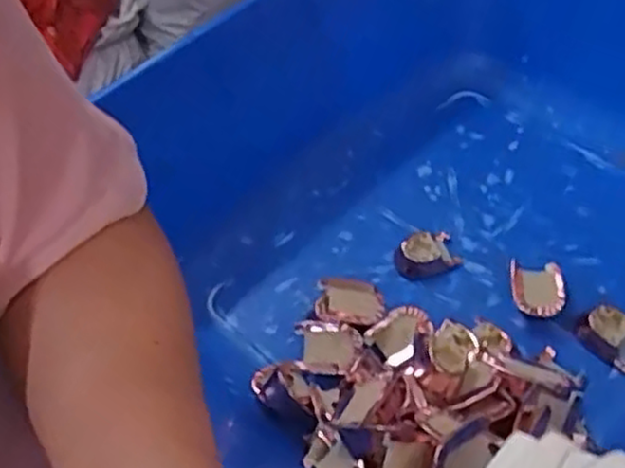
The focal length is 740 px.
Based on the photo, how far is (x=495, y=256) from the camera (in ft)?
2.191

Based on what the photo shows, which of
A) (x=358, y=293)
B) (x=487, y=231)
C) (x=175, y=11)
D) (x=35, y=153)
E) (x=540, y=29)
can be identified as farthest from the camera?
(x=175, y=11)

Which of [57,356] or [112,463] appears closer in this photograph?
[112,463]

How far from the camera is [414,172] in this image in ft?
2.402

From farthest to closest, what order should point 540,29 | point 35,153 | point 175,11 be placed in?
point 175,11 → point 540,29 → point 35,153

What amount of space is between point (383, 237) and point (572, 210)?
0.177 m

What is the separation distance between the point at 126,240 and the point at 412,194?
45.3cm

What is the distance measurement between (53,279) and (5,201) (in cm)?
4.2

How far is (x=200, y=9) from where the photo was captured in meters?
1.405

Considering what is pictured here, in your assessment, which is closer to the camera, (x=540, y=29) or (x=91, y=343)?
(x=91, y=343)

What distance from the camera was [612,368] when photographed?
1.927ft

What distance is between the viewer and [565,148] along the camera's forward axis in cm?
74.2

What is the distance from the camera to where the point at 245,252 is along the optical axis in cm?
68.5

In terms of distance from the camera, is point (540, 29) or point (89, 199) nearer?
point (89, 199)

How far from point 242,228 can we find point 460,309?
215 millimetres

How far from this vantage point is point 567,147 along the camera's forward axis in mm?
742

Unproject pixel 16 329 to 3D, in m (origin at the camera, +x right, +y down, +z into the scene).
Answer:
(-0.121, 0.039, 0.300)

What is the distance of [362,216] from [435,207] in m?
0.071

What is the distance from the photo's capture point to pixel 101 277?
290 millimetres

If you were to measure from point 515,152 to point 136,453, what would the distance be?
0.586m

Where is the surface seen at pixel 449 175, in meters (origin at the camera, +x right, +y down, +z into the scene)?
(0.132, -0.057, 0.719)

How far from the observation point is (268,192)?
0.726 m

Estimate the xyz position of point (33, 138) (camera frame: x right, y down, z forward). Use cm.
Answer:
(-9.8, -3.4, 25.7)
